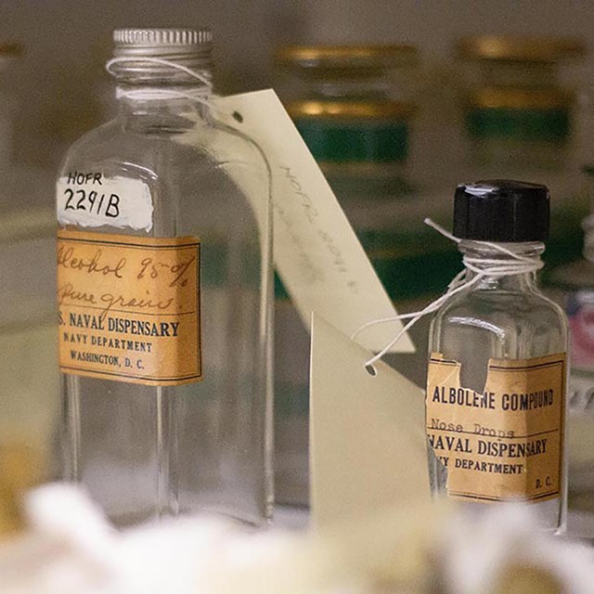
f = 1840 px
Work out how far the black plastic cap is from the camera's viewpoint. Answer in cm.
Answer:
around 50.3 centimetres
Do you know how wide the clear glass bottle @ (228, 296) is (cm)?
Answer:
around 6.2 centimetres
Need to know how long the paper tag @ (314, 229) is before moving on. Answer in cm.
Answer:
around 8.9 centimetres
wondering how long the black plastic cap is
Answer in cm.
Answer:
around 2.6 centimetres
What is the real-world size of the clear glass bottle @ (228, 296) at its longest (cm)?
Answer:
around 14.5 centimetres
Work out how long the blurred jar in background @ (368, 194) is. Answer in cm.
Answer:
around 14.8 centimetres
